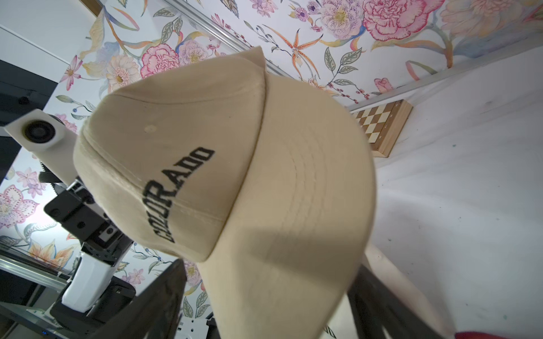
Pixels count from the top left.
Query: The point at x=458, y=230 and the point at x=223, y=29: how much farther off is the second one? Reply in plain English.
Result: By about 49.7 centimeters.
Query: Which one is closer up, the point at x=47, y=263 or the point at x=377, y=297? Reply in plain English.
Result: The point at x=377, y=297, by the look of it.
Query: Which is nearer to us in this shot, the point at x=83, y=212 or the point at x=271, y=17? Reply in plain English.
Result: I'd say the point at x=83, y=212.
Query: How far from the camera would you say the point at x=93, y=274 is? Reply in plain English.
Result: Depth: 31.0 centimeters.
